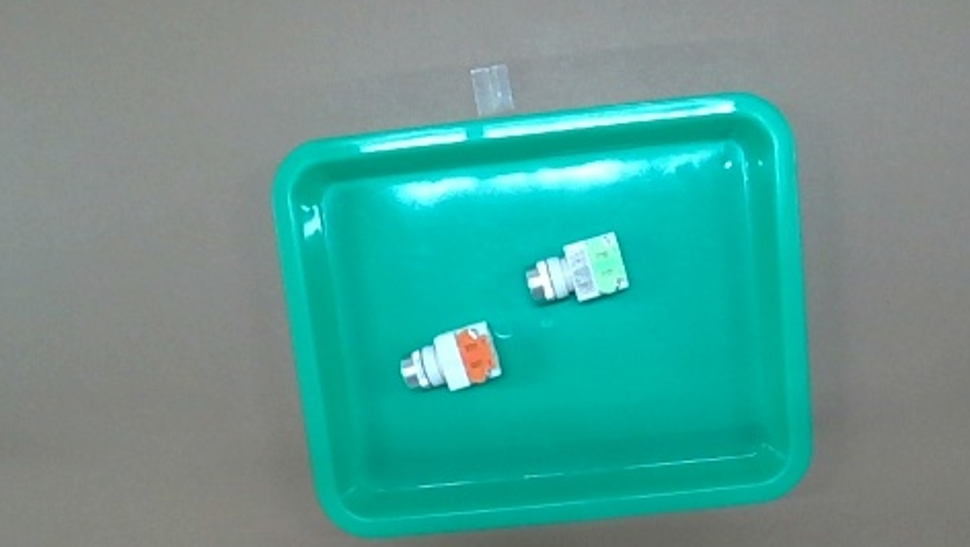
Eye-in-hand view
Q1. How wide does the green tray measure? Roughly is fine.
A1. About 330 millimeters

Q2. What depth does the camera see the green tray at? Roughly is fine.
A2. About 548 millimeters

